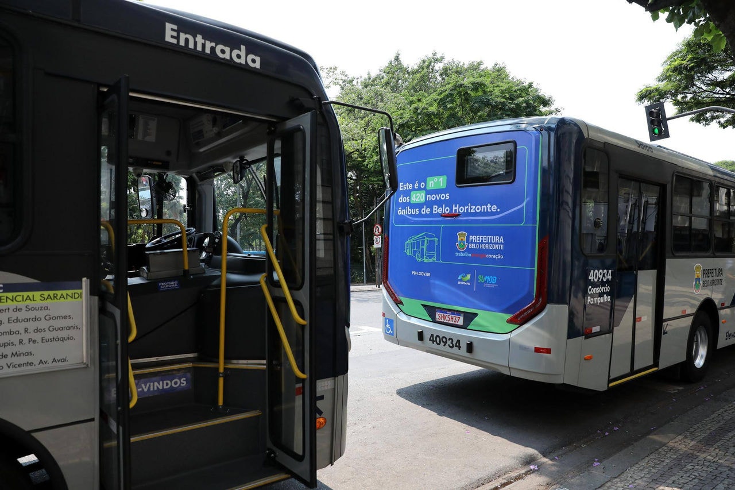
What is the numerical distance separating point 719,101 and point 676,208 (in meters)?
17.7

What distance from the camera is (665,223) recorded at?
248 inches

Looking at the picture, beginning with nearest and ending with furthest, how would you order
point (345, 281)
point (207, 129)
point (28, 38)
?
point (28, 38), point (345, 281), point (207, 129)

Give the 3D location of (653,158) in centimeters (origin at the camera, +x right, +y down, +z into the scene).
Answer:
(327, -99, 603)

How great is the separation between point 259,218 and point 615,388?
17.3 feet

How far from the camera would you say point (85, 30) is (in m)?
2.46

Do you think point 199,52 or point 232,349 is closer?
point 199,52

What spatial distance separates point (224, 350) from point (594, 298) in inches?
140

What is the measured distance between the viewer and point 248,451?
362 cm

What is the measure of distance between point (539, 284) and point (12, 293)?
411cm

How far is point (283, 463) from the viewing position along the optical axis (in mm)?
3436

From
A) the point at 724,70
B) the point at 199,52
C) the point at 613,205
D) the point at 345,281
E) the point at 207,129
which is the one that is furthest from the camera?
the point at 724,70

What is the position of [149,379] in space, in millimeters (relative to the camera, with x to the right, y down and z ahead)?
(-1557, 964, 3758)

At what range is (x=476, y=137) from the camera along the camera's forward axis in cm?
556

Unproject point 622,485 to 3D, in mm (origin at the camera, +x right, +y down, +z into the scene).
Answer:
(1963, 1851, 4047)

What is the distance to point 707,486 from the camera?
4023 millimetres

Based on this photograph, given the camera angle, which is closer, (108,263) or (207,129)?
(108,263)

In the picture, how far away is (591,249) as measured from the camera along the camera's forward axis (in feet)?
17.0

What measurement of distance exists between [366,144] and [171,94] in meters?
19.6

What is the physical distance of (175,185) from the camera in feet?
16.9

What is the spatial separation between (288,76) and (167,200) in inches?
94.8

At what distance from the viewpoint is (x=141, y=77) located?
2.67 metres

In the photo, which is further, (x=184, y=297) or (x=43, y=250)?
(x=184, y=297)
